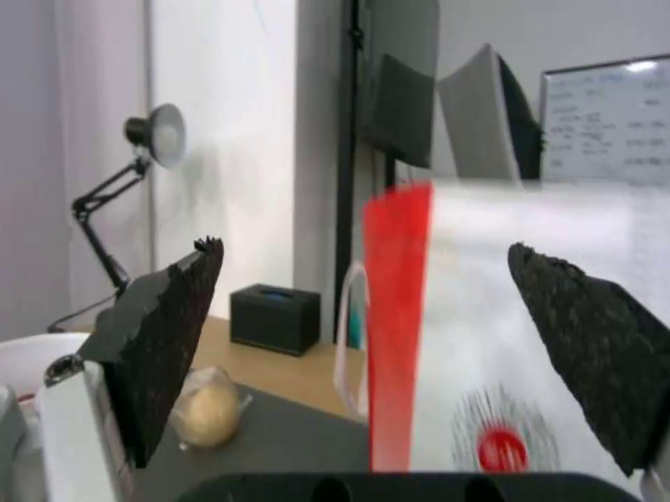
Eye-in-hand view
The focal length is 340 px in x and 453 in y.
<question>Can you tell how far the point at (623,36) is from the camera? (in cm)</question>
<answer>239.2 centimetres</answer>
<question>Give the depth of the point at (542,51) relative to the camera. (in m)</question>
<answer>2.641 metres</answer>
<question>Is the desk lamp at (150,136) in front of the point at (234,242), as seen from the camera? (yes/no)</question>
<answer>yes</answer>
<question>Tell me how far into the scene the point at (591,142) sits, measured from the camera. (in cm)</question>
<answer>239.4 centimetres</answer>
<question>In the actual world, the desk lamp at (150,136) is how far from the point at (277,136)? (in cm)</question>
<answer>31.3 centimetres</answer>
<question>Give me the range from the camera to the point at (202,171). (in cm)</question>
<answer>104.1 centimetres</answer>
